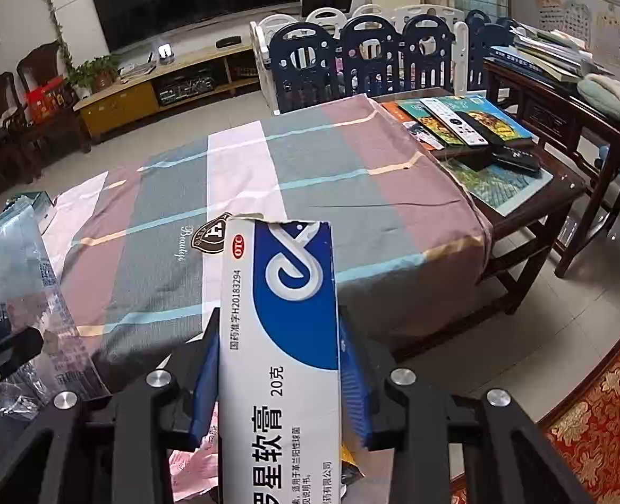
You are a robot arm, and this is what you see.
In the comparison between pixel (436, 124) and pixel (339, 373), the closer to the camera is pixel (339, 373).
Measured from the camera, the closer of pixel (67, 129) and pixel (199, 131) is pixel (199, 131).
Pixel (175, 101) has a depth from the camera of 214.2 cm.
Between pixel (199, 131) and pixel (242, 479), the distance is 213.1 cm.
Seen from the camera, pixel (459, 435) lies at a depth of 7.0 cm.
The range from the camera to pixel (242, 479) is 8.4 cm.
